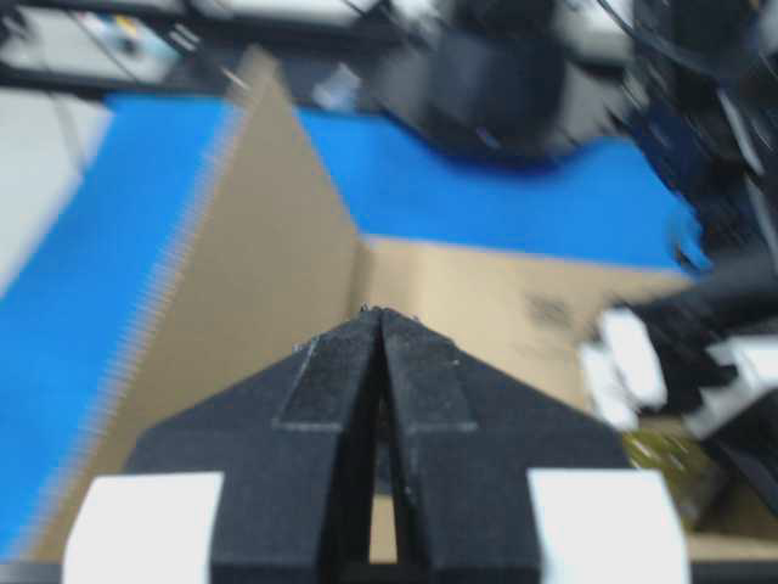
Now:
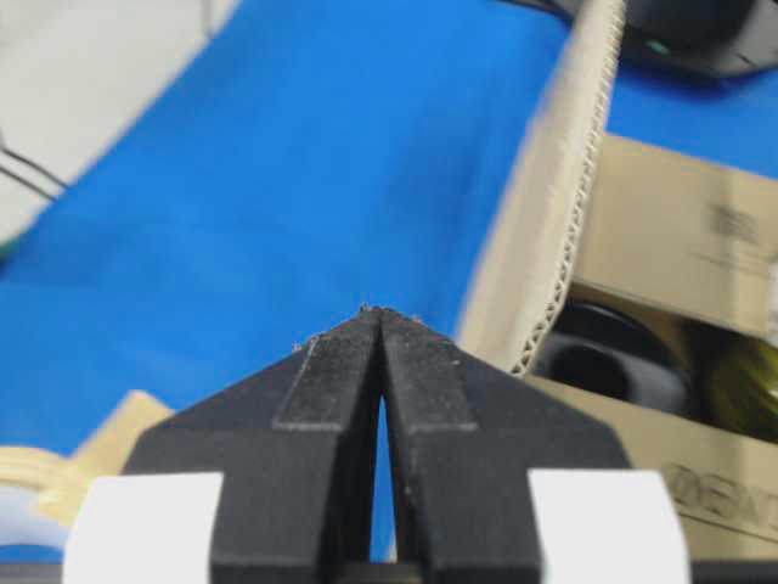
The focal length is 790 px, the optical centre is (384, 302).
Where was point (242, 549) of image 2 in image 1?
on the gripper
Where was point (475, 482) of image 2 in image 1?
on the gripper
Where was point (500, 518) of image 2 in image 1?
on the gripper
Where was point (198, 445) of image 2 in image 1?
on the gripper
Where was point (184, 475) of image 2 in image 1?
on the gripper
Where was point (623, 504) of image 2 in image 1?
on the gripper
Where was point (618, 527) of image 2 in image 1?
on the gripper
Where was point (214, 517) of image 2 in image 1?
on the gripper
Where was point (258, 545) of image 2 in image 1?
on the gripper
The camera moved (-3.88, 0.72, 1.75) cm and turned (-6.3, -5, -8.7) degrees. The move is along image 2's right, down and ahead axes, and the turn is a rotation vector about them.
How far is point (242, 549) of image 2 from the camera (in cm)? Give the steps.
Same point in image 1: it moves with the camera, so can't triangulate
Depth ≈ 7.7 cm
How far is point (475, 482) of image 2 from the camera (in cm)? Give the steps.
Same point in image 1: it moves with the camera, so can't triangulate
Depth ≈ 8.3 cm
